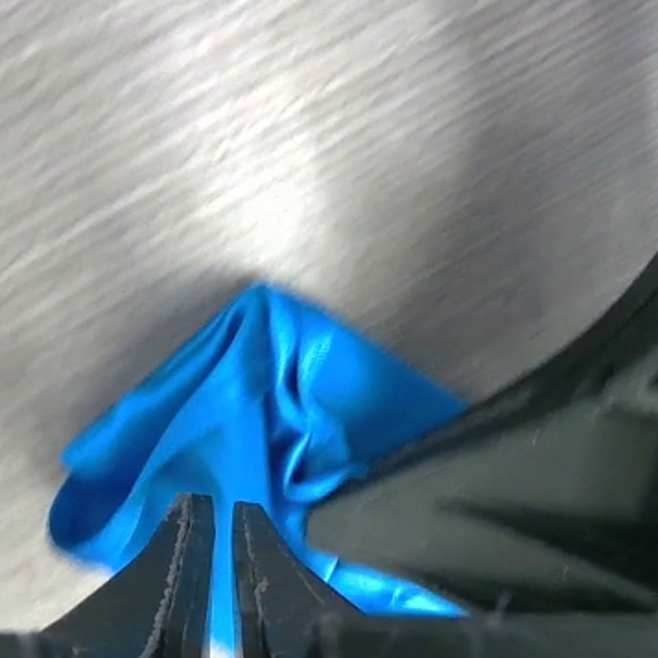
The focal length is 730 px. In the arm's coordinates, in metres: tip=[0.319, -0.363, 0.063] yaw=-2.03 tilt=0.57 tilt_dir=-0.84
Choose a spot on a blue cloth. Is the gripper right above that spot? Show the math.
Blue cloth: at (277, 404)
Going straight down, the gripper lands at: (191, 454)
Gap right in the picture: about 0.021 m
Gap up in the picture: about 0.012 m
Picture right, in the arm's axes = (cos(yaw), sin(yaw)) = (cos(-2.03), sin(-2.03)) = (-0.443, -0.896)
Picture up, in the arm's axes = (-sin(yaw), cos(yaw)) = (0.896, -0.443)
Move = gap right * picture right + gap up * picture up = 0.021 * (-0.443, -0.896) + 0.012 * (0.896, -0.443) = (0.001, -0.024) m
Target = tip + move = (0.319, -0.363) + (0.001, -0.024) = (0.320, -0.387) m
Length of the move = sqrt(0.001^2 + (-0.024)^2) = 0.024 m
Lined up (within 0.02 m)? 0.024 >= 0.02, so no
